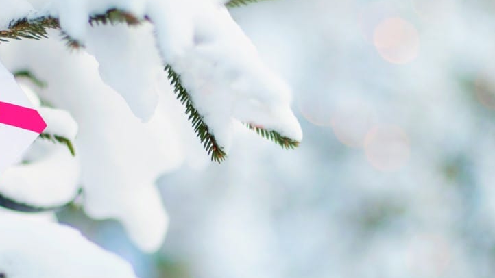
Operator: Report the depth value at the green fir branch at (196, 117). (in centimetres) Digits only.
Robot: 45.7
